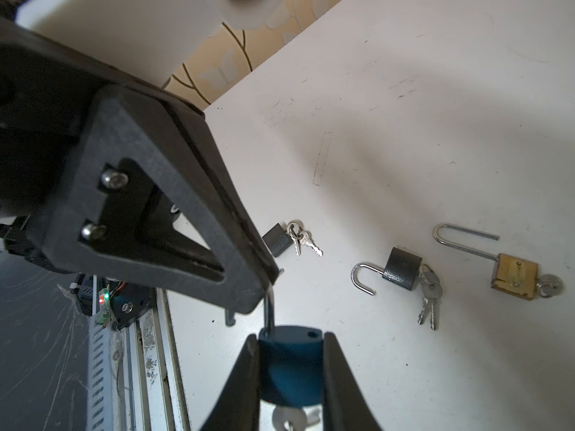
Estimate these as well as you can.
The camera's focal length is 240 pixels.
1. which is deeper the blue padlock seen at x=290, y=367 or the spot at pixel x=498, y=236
the spot at pixel x=498, y=236
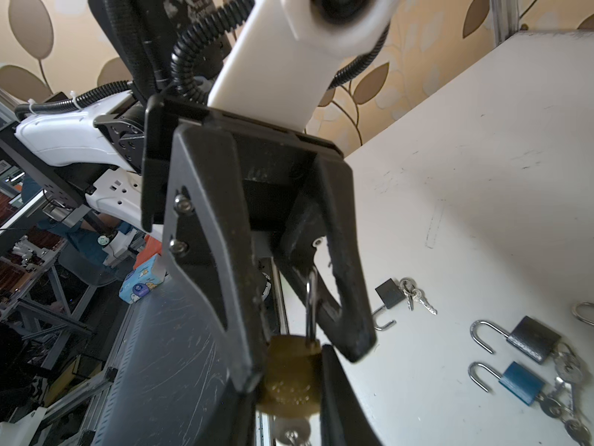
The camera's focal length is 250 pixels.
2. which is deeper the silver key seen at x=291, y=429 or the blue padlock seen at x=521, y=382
the blue padlock
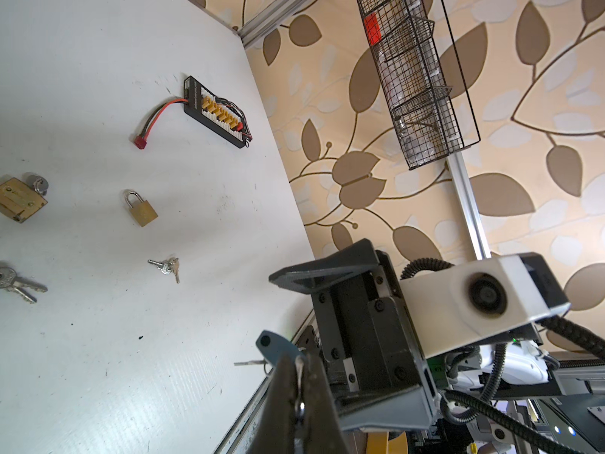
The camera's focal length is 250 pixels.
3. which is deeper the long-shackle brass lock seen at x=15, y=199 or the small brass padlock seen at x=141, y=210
the small brass padlock
